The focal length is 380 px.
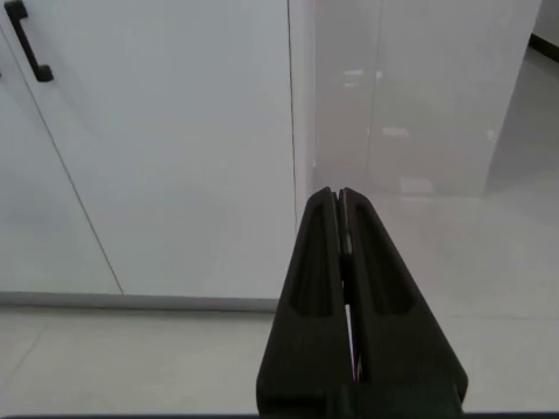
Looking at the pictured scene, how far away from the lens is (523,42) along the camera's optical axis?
92.9 cm

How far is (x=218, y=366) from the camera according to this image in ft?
2.618

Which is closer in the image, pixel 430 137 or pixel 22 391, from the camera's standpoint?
pixel 22 391

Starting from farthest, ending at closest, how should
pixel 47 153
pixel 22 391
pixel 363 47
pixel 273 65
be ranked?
1. pixel 363 47
2. pixel 22 391
3. pixel 47 153
4. pixel 273 65

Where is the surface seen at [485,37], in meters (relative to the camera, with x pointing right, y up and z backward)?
(0.544, 0.455, -0.957)

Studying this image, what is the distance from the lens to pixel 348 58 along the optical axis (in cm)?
102.7

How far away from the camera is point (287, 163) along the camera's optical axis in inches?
23.43

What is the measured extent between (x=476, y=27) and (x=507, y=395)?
0.878 m

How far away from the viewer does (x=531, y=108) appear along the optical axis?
1.621 metres

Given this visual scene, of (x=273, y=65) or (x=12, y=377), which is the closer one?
(x=273, y=65)

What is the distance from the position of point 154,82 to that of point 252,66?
14.0 cm

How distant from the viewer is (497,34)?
3.108 ft

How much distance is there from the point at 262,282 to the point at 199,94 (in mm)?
385

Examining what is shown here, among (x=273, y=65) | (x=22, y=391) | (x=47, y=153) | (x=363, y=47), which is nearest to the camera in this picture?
(x=273, y=65)

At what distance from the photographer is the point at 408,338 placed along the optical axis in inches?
2.79

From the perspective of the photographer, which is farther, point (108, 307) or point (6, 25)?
point (108, 307)

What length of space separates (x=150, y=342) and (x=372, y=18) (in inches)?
37.30

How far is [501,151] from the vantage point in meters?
1.370

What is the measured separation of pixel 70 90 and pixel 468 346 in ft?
2.883

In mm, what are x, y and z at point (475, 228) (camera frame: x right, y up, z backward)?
(577, -58, -1067)

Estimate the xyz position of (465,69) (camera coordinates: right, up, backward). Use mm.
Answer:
(516, 389, -1010)

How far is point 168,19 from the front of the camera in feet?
1.616

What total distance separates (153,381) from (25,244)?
369 millimetres
